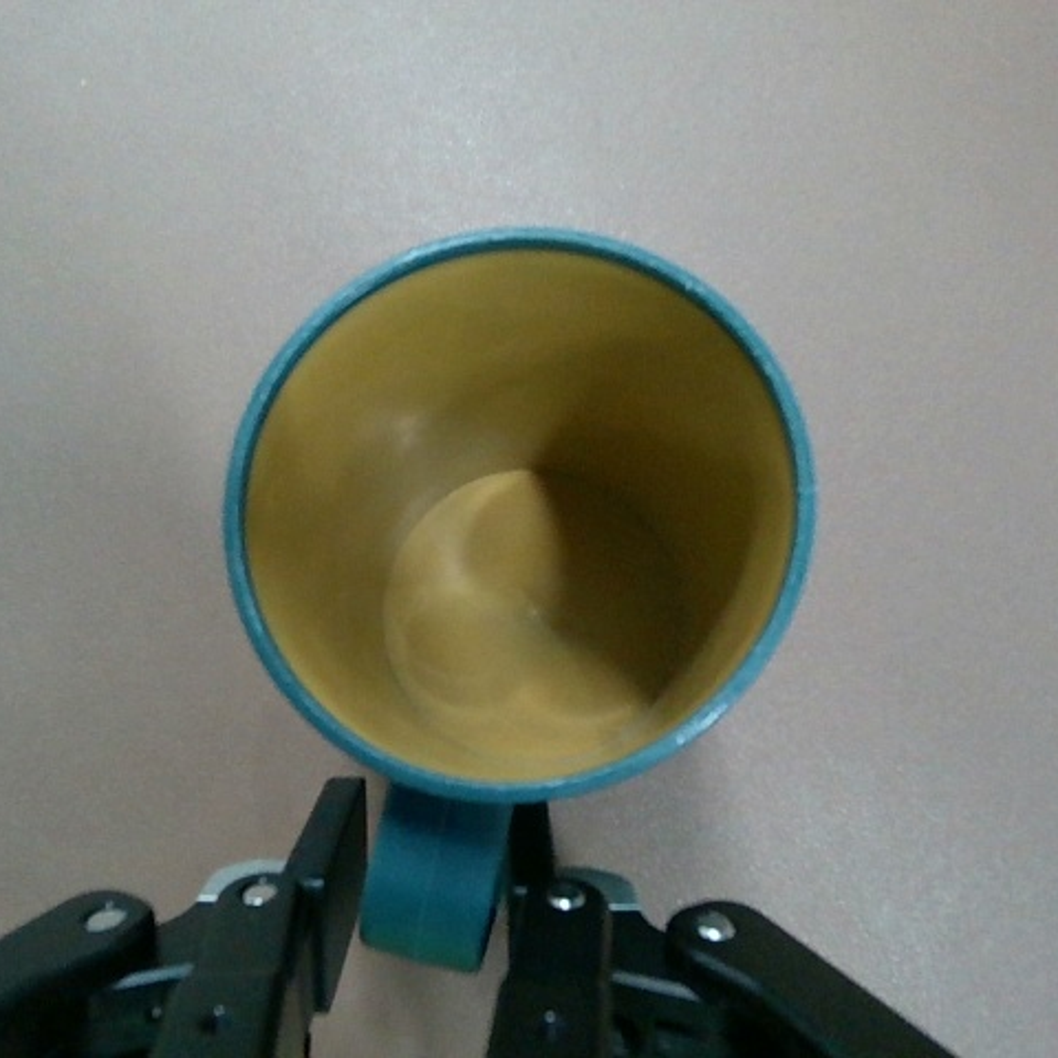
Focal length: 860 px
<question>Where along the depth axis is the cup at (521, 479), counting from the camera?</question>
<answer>It's roughly 8.4 in from the lens.</answer>
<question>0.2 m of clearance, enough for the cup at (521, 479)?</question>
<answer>Yes</answer>
